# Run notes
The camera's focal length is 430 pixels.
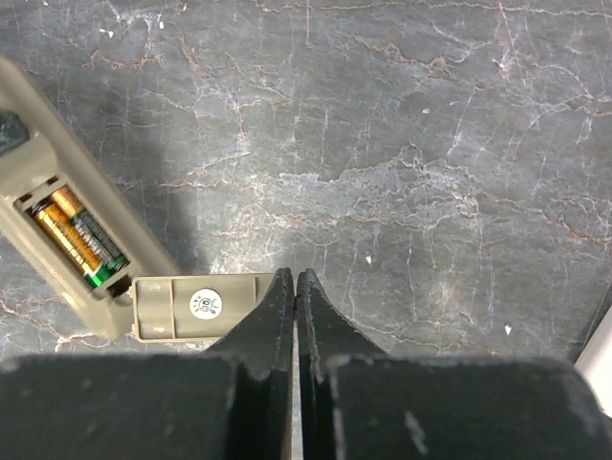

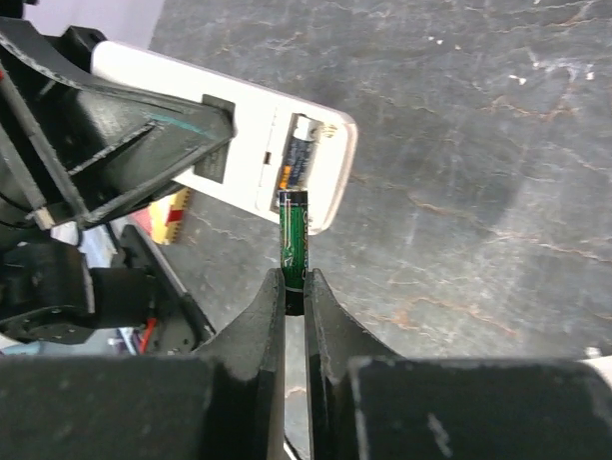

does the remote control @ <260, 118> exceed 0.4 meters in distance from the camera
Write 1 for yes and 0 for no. 0
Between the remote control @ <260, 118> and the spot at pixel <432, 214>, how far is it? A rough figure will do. about 0.13 meters
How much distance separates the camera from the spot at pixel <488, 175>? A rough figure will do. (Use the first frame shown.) about 0.20 meters
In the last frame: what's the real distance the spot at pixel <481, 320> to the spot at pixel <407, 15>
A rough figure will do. about 0.20 meters
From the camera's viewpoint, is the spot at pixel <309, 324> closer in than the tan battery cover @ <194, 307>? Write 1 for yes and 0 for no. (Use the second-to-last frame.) 1
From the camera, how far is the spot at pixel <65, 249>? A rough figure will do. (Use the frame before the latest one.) about 0.19 meters
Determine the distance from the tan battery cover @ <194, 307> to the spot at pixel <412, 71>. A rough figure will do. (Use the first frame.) about 0.15 meters
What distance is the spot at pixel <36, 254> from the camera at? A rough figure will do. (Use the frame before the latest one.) about 0.19 meters
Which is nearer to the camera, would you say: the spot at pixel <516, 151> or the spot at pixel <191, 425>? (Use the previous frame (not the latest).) the spot at pixel <191, 425>
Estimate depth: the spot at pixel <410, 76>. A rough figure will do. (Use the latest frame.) about 0.28 meters
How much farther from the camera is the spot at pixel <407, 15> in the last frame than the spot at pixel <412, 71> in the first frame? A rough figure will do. 0.08 meters
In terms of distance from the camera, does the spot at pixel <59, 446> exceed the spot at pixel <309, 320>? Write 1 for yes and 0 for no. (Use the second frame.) 0
